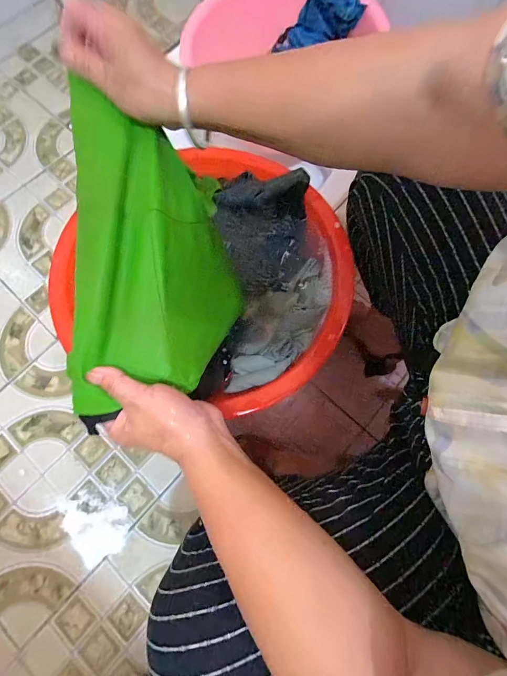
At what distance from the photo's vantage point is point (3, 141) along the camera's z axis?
654 mm

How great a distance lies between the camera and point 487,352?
187 mm

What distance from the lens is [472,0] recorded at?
93.8cm

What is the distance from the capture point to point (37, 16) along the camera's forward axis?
73.0cm

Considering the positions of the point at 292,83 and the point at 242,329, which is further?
the point at 242,329

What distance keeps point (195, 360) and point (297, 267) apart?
24.9cm

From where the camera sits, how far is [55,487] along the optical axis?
18.58 inches

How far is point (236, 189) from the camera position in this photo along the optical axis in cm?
50.5

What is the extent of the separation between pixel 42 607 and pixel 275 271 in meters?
0.566

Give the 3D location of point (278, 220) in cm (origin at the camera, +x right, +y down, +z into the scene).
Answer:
(3.9, -18.4, 50.1)

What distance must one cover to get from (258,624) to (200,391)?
0.837ft

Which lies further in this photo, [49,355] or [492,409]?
[49,355]

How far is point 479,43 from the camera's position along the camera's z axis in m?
0.197

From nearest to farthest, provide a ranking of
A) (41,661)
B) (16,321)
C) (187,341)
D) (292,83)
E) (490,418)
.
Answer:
1. (490,418)
2. (292,83)
3. (187,341)
4. (41,661)
5. (16,321)

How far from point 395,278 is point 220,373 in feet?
0.863

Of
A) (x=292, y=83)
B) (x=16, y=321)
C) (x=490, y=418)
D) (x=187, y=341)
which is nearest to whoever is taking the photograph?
(x=490, y=418)

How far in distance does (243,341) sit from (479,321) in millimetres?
306

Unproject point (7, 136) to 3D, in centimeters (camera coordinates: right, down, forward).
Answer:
(-50.6, -41.3, 65.8)

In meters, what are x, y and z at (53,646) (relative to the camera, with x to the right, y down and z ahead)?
(-0.260, 0.401, 0.417)

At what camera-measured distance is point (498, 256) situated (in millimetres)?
210

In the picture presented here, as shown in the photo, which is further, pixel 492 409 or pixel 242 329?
pixel 242 329

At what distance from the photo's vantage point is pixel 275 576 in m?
0.210

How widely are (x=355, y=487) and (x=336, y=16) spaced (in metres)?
0.809
